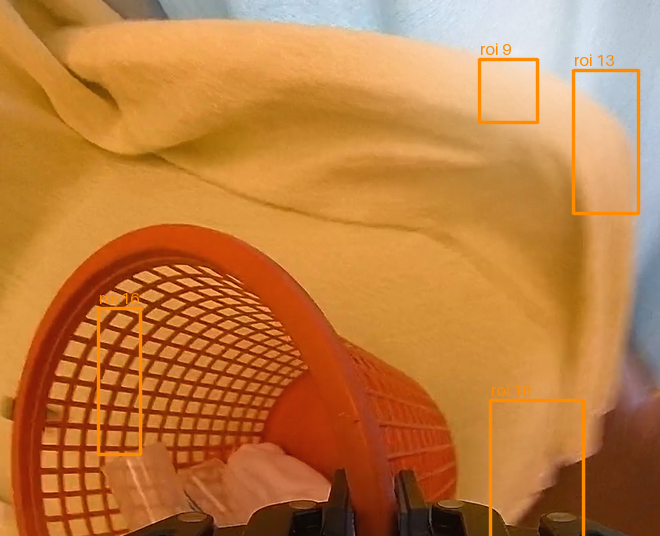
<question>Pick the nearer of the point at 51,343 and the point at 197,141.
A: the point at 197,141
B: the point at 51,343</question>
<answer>B</answer>
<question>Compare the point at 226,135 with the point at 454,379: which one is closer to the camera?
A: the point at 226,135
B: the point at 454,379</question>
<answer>B</answer>
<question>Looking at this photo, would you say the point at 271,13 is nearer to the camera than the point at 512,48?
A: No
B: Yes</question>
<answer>A</answer>
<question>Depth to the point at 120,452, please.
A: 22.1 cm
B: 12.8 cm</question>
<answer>A</answer>
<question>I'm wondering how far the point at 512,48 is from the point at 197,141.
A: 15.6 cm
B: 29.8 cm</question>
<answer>B</answer>
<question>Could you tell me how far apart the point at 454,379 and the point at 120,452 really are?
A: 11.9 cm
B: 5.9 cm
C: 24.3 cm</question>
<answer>C</answer>
